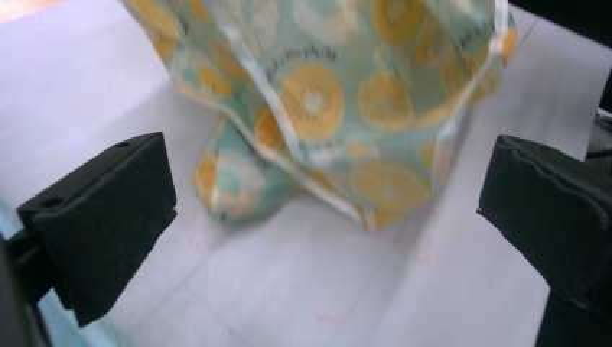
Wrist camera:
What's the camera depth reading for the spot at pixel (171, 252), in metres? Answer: I'd say 0.202 m.
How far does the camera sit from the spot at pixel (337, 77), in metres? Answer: Its depth is about 0.205 m.
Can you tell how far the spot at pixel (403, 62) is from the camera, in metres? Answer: I'd say 0.219 m.
